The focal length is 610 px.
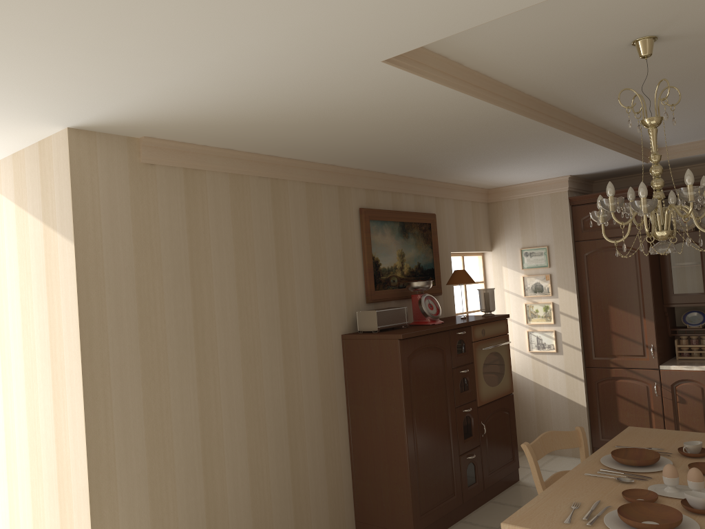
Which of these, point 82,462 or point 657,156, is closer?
point 657,156

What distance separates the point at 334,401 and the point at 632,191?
2.27 metres

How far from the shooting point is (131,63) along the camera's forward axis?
2.12 metres

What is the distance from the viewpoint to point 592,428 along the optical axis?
5.36m

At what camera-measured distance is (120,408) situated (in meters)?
2.90

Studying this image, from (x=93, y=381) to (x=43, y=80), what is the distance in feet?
4.43

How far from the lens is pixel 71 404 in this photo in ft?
9.35

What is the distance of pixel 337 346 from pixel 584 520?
217 cm

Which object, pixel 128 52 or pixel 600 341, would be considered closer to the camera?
pixel 128 52

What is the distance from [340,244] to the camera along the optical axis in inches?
166

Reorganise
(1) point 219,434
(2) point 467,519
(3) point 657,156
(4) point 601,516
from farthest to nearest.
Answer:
(2) point 467,519 → (1) point 219,434 → (3) point 657,156 → (4) point 601,516

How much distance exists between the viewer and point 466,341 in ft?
14.6

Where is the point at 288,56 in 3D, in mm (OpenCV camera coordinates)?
(-226, -735, 2162)

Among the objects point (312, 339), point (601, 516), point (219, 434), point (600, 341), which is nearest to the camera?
point (601, 516)

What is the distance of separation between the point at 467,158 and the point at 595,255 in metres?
1.80

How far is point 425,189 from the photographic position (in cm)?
505

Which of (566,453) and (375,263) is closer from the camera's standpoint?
(375,263)

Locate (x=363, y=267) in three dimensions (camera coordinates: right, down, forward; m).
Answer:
(0.08, 0.02, 4.37)

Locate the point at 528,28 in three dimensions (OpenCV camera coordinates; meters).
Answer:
(0.67, -0.90, 2.33)

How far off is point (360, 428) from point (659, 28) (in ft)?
9.34

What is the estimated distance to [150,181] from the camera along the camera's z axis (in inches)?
123

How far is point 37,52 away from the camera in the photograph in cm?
197

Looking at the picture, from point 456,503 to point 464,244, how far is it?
2275 millimetres
